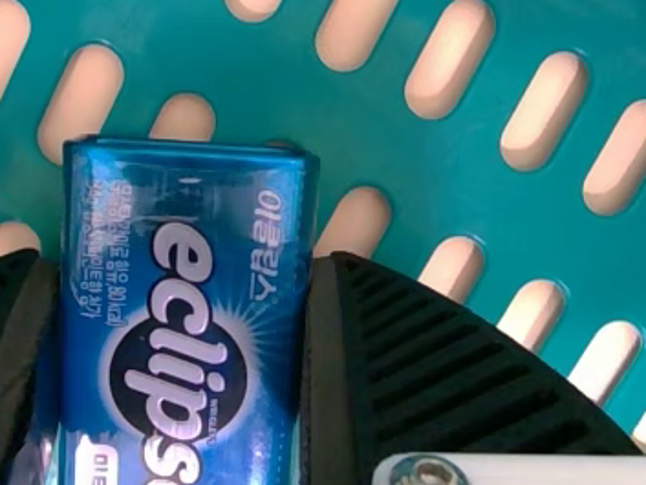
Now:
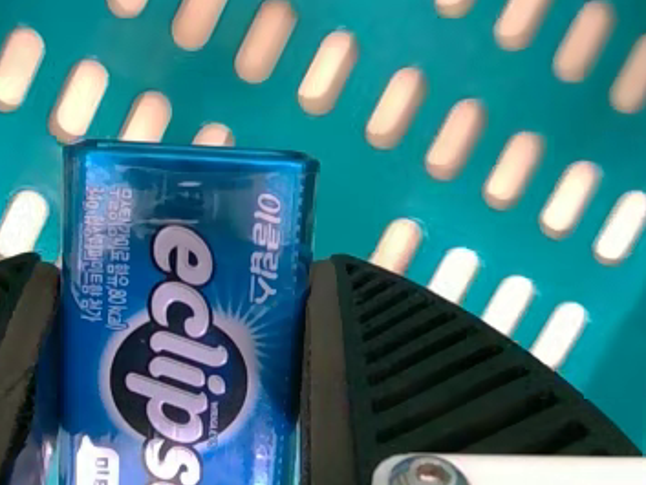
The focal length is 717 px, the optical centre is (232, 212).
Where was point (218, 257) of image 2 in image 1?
moved
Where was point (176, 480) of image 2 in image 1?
moved
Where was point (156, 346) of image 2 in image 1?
moved
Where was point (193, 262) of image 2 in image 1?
moved
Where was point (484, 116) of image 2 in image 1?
[565, 291]
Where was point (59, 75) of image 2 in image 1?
out of view
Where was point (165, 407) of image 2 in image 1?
moved
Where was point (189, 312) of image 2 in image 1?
moved
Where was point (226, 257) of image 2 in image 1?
moved
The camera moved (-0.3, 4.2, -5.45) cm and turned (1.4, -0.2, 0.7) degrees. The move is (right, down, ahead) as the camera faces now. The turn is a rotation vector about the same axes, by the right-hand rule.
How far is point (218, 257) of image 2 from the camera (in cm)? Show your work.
In image 1: it moved, so can't triangulate
Estimated depth ≈ 10.9 cm
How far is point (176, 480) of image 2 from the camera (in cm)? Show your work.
In image 1: it moved, so can't triangulate
Estimated depth ≈ 11.1 cm
